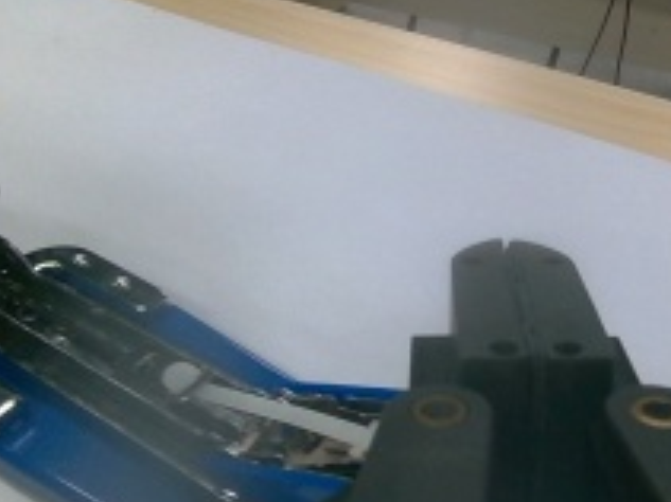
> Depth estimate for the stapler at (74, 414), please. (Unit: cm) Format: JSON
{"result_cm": 16.9}
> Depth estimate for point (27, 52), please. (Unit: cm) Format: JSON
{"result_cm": 36.0}
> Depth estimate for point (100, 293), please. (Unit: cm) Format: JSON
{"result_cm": 20.0}
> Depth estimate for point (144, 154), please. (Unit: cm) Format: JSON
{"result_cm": 28.6}
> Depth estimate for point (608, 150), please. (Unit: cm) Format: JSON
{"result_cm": 27.5}
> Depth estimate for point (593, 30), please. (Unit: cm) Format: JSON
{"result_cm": 126.4}
